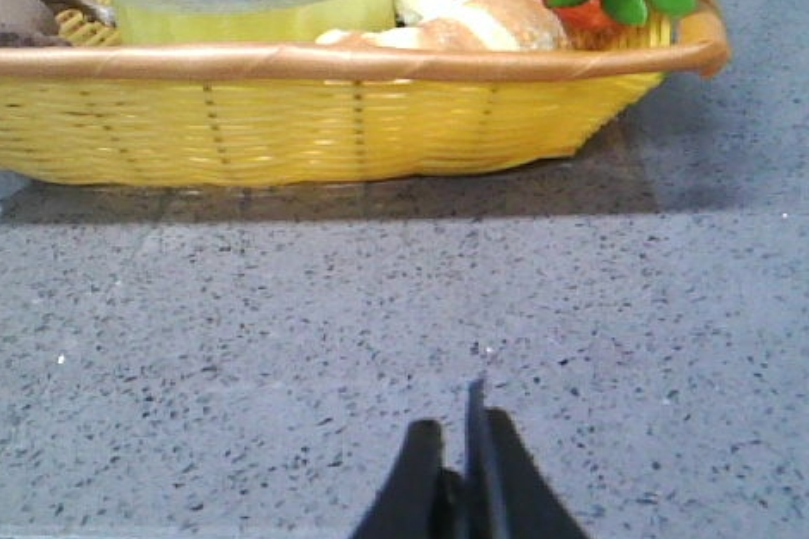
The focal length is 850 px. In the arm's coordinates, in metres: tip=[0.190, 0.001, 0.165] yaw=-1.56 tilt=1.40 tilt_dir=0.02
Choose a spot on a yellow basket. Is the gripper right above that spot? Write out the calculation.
Yellow basket: at (295, 114)
Spot straight below the gripper: below the image
Error right in the image ≈ -0.052 m
Error up in the image ≈ 0.166 m
Image right, in the arm's axes = (cos(yaw), sin(yaw)) = (cos(-1.56), sin(-1.56)) = (0.011, -1.000)
Image up, in the arm's axes = (-sin(yaw), cos(yaw)) = (1.000, 0.011)
Move = error right × image right + error up × image up = -0.052 × (0.011, -1.000) + 0.166 × (1.000, 0.011) = (0.165, 0.054) m
Target = tip + move = (0.190, 0.001) + (0.165, 0.054) = (0.355, 0.055) m
Distance to move = √(0.165² + 0.054²) = 0.174 m
Lined up (within 0.02 m)? 0.174 ≥ 0.02, so no
